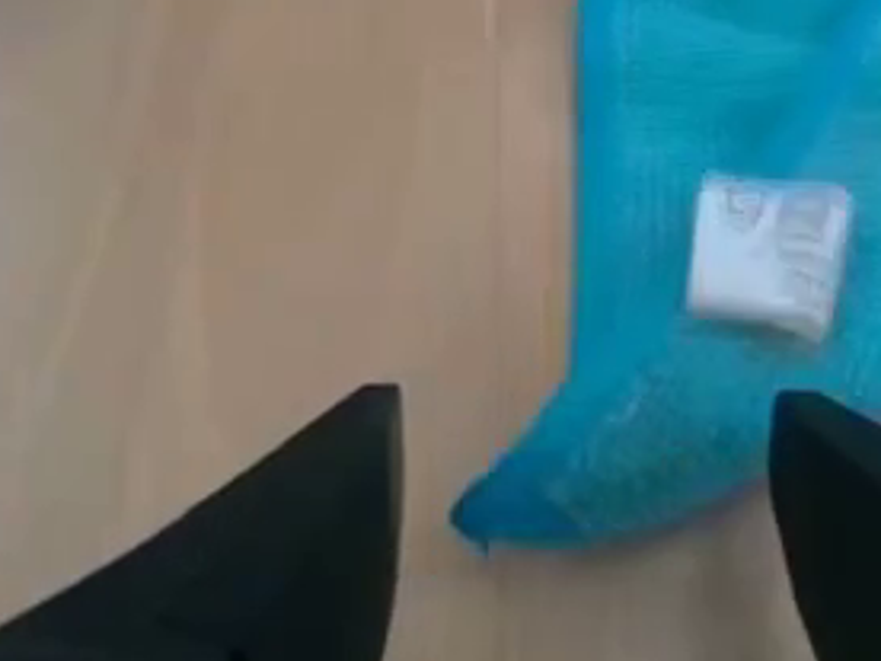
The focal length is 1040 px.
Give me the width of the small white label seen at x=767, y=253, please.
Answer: 1.7 cm
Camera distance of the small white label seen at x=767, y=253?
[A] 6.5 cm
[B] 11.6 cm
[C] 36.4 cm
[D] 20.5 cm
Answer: [B] 11.6 cm
